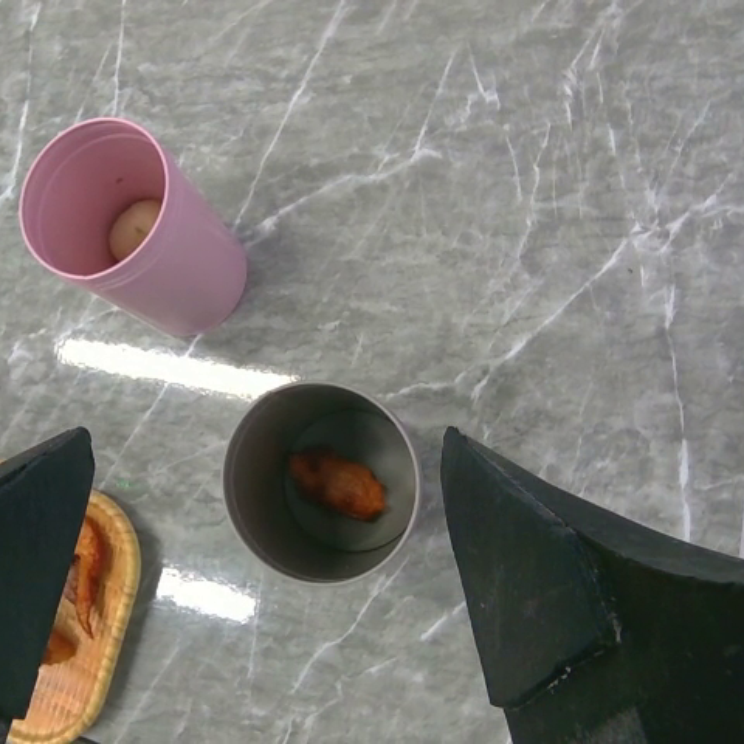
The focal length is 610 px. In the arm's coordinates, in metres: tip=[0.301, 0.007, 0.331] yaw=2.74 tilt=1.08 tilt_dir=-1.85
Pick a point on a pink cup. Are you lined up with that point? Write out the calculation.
Pink cup: at (182, 282)
Where the gripper would land if it went straight down: (381, 473)
Offset right in the image ≈ -0.124 m
Offset up in the image ≈ 0.128 m
Image right, in the arm's axes = (cos(yaw), sin(yaw)) = (cos(2.74), sin(2.74)) = (-0.920, 0.391)
Image up, in the arm's axes = (-sin(yaw), cos(yaw)) = (-0.391, -0.920)
Move = offset right * image right + offset up * image up = -0.124 * (-0.920, 0.391) + 0.128 * (-0.391, -0.920) = (0.064, -0.166) m
Target = tip + move = (0.301, 0.007) + (0.064, -0.166) = (0.365, -0.159) m
Distance to move = sqrt(0.064^2 + (-0.166)^2) = 0.178 m
Lined up (within 0.02 m)? 0.178 >= 0.02, so no
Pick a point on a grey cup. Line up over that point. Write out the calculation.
Grey cup: at (332, 541)
Where the gripper would land if it went straight down: (381, 473)
Offset right in the image ≈ -0.038 m
Offset up in the image ≈ -0.050 m
Image right, in the arm's axes = (cos(yaw), sin(yaw)) = (cos(2.74), sin(2.74)) = (-0.920, 0.391)
Image up, in the arm's axes = (-sin(yaw), cos(yaw)) = (-0.391, -0.920)
Move = offset right * image right + offset up * image up = -0.038 * (-0.920, 0.391) + (-0.050) * (-0.391, -0.920) = (0.055, 0.031) m
Target = tip + move = (0.301, 0.007) + (0.055, 0.031) = (0.356, 0.038) m
Distance to move = sqrt(0.055^2 + 0.031^2) = 0.063 m
Already lined up (within 0.02 m)? 0.063 >= 0.02, so no
